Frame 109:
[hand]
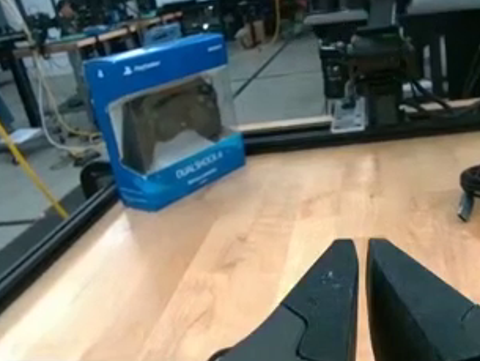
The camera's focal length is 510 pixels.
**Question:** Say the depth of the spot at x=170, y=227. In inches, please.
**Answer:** Roughly 23.3in

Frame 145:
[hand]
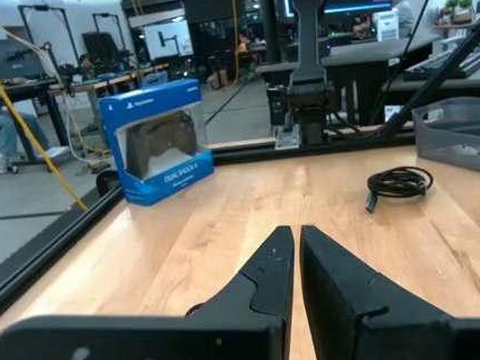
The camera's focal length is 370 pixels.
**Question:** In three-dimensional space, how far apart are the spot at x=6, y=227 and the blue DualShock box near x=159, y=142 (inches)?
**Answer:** Roughly 112.4in

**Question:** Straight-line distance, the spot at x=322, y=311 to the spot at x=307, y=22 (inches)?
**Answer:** Roughly 30.9in

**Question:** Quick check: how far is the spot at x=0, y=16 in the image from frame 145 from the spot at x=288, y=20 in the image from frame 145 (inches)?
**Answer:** Roughly 210.2in

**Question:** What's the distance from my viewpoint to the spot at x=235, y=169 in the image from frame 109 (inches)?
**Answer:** Roughly 28.7in

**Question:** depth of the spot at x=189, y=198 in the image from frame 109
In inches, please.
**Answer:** Roughly 26.2in

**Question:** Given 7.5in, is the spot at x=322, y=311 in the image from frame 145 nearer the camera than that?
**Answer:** Yes

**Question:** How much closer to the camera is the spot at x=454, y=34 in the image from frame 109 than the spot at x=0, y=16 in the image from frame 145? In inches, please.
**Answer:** 157.2in

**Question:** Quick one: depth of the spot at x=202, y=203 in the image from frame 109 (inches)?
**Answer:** Roughly 25.0in

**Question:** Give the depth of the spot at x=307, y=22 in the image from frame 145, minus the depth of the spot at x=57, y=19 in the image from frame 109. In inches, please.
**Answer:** -166.3in

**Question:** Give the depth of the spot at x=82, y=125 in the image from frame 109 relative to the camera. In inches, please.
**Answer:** Roughly 192.4in

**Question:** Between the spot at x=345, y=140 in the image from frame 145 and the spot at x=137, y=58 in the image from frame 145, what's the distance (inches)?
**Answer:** Roughly 212.2in

